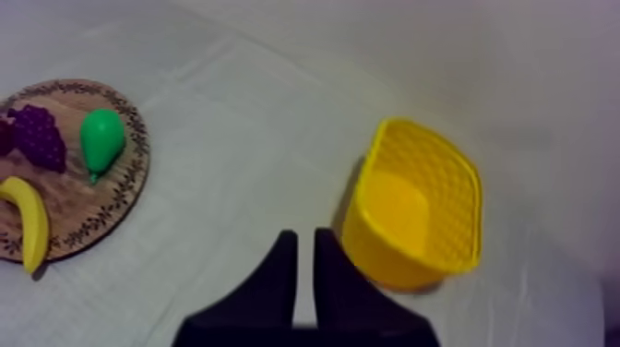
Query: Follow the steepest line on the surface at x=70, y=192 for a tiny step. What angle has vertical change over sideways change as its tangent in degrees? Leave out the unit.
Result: 3
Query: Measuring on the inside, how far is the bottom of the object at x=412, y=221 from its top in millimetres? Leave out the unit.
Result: 102
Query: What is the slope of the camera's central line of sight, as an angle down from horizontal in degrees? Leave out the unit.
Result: 50
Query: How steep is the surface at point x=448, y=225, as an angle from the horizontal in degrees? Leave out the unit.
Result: 70
